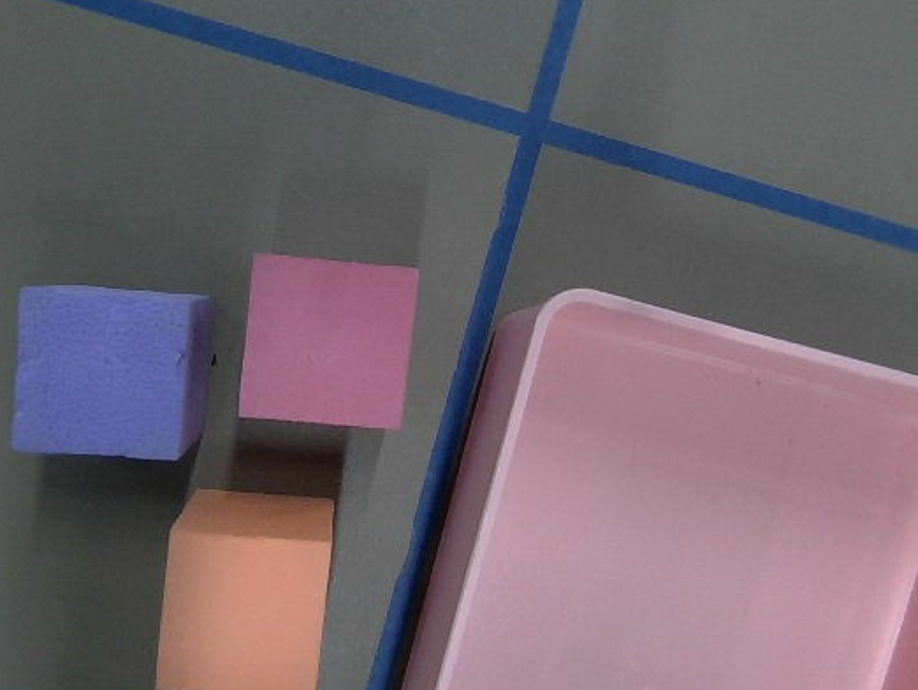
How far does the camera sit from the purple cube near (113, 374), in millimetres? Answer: Around 289 mm.
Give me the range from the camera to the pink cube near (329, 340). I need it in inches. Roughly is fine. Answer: Around 12 in.
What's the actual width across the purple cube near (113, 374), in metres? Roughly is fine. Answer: Around 0.07 m.
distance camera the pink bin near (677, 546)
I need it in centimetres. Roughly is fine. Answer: Around 37 cm.
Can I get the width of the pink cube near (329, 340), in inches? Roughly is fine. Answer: Around 2 in.
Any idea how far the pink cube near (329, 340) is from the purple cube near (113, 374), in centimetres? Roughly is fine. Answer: Around 8 cm.
